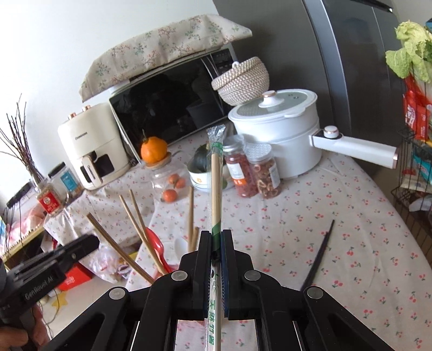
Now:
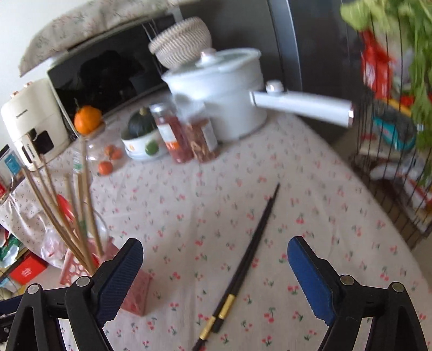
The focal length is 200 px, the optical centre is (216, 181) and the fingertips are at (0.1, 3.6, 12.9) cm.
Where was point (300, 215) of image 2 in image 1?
[350, 247]
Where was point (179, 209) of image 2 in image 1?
[248, 240]
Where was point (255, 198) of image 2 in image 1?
[314, 233]
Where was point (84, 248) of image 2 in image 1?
[163, 269]
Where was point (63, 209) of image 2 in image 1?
[148, 234]
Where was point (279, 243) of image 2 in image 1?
[333, 272]
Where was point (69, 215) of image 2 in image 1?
[156, 239]
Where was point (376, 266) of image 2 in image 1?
[407, 291]
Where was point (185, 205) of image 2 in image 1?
[253, 237]
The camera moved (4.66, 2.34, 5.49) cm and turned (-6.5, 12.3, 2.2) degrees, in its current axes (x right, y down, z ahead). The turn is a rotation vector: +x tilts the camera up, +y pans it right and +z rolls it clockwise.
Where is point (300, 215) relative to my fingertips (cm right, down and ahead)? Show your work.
In image 1: (350, 247)
Lens distortion: too large to triangulate
Depth ≈ 27.5 cm
Right of the camera ≈ 12.4 cm
Down from the camera ≈ 4.9 cm
Offset = (right, down, depth) - fingertips = (12.4, 4.9, 27.5) - (0.1, 3.6, 12.9) = (12.3, 1.3, 14.6) cm
Between the fingers? no
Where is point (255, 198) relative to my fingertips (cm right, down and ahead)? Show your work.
In image 1: (314, 233)
Lens distortion: too large to triangulate
Depth ≈ 32.3 cm
Right of the camera = (x - centre x) × depth / focal length = (255 - 216) × 32.3 / 200 = 6.3 cm
Down from the camera = (y - centre y) × depth / focal length = (198 - 181) × 32.3 / 200 = 2.7 cm
Offset = (right, down, depth) - fingertips = (6.3, 2.7, 32.3) - (0.1, 3.6, 12.9) = (6.2, -0.9, 19.4) cm
Between the fingers? no
